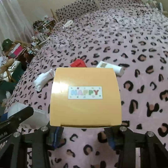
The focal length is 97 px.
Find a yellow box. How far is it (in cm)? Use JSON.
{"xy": [85, 97], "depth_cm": 7.8}
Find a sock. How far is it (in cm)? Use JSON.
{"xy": [43, 79], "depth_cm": 43.1}
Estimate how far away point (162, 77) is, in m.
0.22
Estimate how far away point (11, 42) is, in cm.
108.9
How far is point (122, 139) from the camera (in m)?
0.07
